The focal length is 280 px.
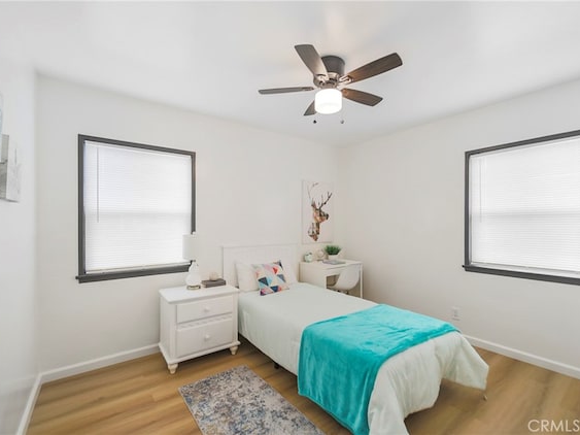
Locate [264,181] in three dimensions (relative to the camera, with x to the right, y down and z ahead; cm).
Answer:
(-35, -48, 378)

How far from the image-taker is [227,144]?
3.44 m

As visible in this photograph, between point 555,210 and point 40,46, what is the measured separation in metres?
4.42

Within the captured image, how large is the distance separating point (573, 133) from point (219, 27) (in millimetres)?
3065

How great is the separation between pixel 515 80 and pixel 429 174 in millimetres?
1273

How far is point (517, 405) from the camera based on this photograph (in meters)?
2.03

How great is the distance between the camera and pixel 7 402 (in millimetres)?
1509

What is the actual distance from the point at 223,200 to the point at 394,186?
2339mm

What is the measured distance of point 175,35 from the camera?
1.86m

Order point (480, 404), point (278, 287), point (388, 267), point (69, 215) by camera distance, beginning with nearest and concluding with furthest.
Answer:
point (480, 404)
point (69, 215)
point (278, 287)
point (388, 267)

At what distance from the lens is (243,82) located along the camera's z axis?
2.48 m

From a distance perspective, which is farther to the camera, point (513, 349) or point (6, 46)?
point (513, 349)

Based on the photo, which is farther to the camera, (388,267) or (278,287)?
(388,267)

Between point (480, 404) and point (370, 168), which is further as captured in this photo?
point (370, 168)

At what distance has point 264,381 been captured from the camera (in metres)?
2.40

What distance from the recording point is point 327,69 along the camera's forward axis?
2.05 meters

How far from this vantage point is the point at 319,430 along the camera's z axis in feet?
6.02

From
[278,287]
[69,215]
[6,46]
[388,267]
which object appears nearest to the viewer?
[6,46]

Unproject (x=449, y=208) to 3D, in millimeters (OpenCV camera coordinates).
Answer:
(1908, -104, 3243)

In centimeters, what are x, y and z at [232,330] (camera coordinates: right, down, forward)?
(-59, 117, 287)

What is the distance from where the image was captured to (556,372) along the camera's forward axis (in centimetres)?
246

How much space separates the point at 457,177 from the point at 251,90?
2496 mm

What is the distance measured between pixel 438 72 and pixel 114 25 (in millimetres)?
2389
